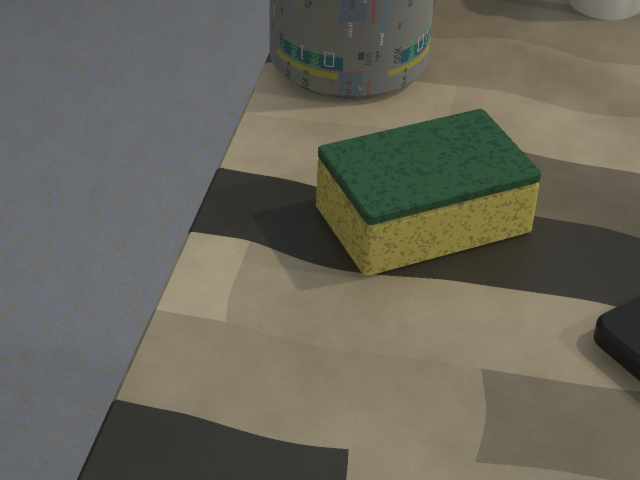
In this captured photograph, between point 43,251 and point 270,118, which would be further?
point 43,251

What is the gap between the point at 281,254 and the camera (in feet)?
1.993

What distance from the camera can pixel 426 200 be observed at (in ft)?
1.910

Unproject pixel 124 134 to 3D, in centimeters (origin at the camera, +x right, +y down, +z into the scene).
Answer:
(-29.1, -15.7, 195.6)

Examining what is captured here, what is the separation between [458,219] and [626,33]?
0.776 ft

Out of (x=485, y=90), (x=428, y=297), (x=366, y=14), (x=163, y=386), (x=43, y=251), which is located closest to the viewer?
(x=163, y=386)

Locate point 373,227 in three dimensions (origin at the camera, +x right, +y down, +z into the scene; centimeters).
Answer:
(2.4, -0.5, 57.8)

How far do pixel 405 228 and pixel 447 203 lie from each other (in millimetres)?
22

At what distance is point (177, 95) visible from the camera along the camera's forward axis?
80.31 inches

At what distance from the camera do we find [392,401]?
53.8 cm

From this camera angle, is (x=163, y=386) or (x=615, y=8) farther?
(x=615, y=8)

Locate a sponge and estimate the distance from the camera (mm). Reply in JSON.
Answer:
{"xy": [425, 190], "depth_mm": 588}

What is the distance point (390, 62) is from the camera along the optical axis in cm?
69.2

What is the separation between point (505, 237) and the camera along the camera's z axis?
2.024 ft

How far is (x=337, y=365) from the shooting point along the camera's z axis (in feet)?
1.815

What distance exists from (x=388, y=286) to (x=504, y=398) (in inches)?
3.21

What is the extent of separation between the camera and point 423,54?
28.03 inches

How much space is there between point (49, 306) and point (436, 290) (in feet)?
3.756
